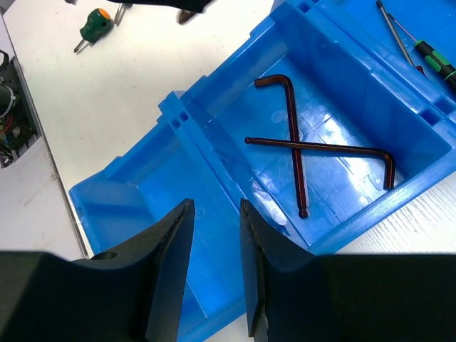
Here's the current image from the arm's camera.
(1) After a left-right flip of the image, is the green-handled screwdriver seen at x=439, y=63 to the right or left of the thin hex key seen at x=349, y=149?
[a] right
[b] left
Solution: b
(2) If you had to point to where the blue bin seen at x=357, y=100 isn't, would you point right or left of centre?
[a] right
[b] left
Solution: b
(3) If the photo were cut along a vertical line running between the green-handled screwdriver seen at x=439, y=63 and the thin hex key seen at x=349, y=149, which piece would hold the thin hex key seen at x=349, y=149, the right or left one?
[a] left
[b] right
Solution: a
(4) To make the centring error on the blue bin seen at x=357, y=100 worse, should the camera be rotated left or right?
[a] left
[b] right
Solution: a
